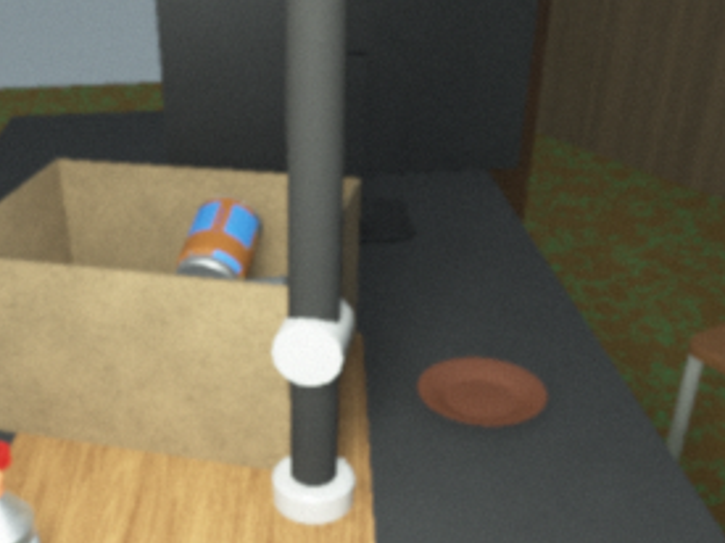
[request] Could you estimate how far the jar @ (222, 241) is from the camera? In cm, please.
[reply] approximately 107.3 cm
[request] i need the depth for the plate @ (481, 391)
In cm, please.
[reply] approximately 114.2 cm
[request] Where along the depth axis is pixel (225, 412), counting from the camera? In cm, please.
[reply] approximately 97.1 cm
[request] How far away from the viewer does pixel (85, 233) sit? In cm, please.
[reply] approximately 125.1 cm
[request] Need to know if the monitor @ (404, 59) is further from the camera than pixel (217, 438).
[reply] yes
